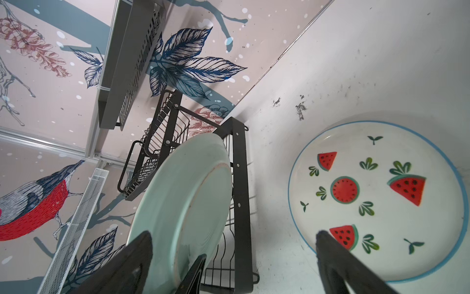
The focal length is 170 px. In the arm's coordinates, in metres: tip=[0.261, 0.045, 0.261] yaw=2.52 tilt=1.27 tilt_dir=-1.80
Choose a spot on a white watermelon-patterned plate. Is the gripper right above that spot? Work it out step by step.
White watermelon-patterned plate: pixel (376, 185)
Where the gripper would land: (369, 252)
Gap right in the image ≈ 0.038 m
Gap up in the image ≈ 0.074 m
Image right, in the arm's axes = (cos(yaw), sin(yaw)) = (cos(2.52), sin(2.52)) = (-0.813, 0.582)
Image up, in the arm's axes = (-sin(yaw), cos(yaw)) = (-0.582, -0.813)
Move = gap right * image right + gap up * image up = 0.038 * (-0.813, 0.582) + 0.074 * (-0.582, -0.813) = (-0.074, -0.038) m
Target = tip + move = (0.261, 0.045) + (-0.074, -0.038) = (0.187, 0.007) m
Length of the move = sqrt((-0.074)^2 + (-0.038)^2) = 0.083 m
Lined up (within 0.02 m)? 0.083 >= 0.02, so no
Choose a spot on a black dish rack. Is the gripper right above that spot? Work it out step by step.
Black dish rack: pixel (172, 127)
Where the gripper would land: (369, 252)
Gap right in the image ≈ -0.209 m
Gap up in the image ≈ 0.222 m
Image right, in the arm's axes = (cos(yaw), sin(yaw)) = (cos(2.52), sin(2.52)) = (-0.813, 0.582)
Image up, in the arm's axes = (-sin(yaw), cos(yaw)) = (-0.582, -0.813)
Move = gap right * image right + gap up * image up = -0.209 * (-0.813, 0.582) + 0.222 * (-0.582, -0.813) = (0.041, -0.302) m
Target = tip + move = (0.261, 0.045) + (0.041, -0.302) = (0.302, -0.257) m
Length of the move = sqrt(0.041^2 + (-0.302)^2) = 0.305 m
Lined up (within 0.02 m)? 0.305 >= 0.02, so no
